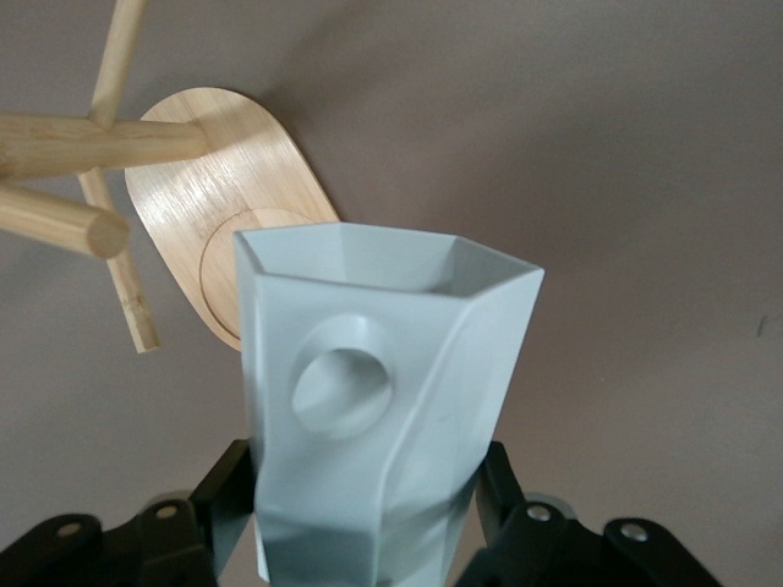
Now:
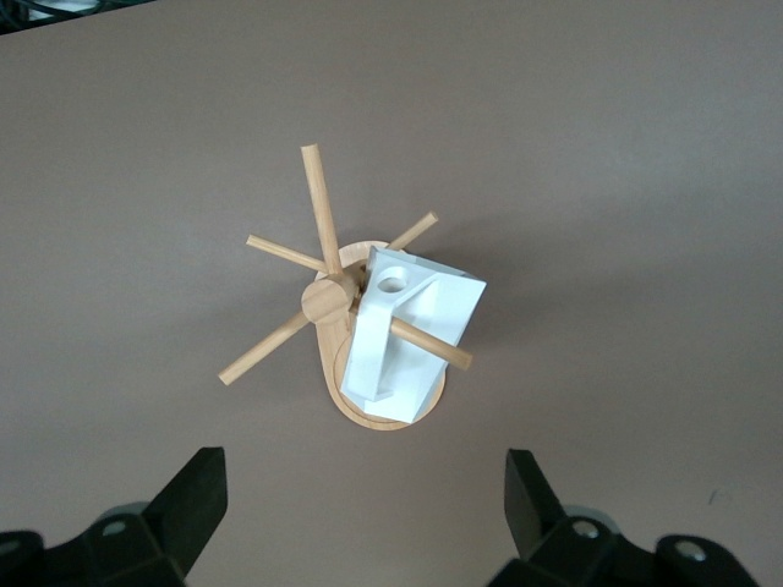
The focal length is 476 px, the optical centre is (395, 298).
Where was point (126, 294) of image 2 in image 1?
out of view
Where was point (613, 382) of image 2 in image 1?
[601, 209]
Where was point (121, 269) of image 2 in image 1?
out of view
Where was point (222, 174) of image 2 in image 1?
out of view
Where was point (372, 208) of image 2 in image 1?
[169, 38]
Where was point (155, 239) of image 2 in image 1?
out of view
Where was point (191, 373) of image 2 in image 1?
[24, 354]
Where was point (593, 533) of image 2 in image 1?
on the gripper
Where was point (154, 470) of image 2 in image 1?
[38, 480]
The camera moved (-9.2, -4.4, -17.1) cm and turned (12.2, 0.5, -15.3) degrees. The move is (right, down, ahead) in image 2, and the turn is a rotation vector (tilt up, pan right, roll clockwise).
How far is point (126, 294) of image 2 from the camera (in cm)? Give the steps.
Match in image 1: out of view, so can't triangulate
Depth ≈ 54.8 cm
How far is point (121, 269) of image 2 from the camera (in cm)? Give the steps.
Match in image 1: out of view, so can't triangulate
Depth ≈ 54.5 cm
